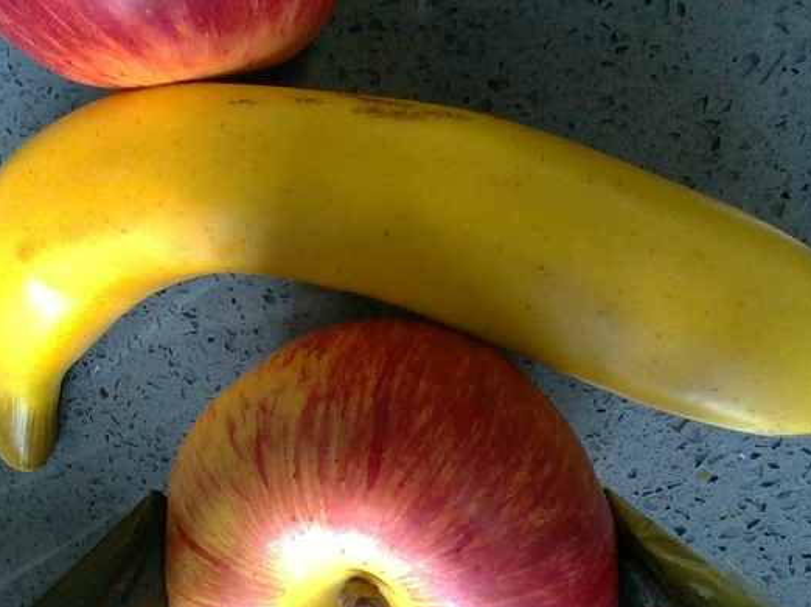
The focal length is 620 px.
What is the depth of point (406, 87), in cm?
13.1
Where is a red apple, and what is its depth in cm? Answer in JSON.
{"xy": [390, 550], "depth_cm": 7.9}
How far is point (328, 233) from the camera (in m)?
0.103
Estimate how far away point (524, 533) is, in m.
0.078
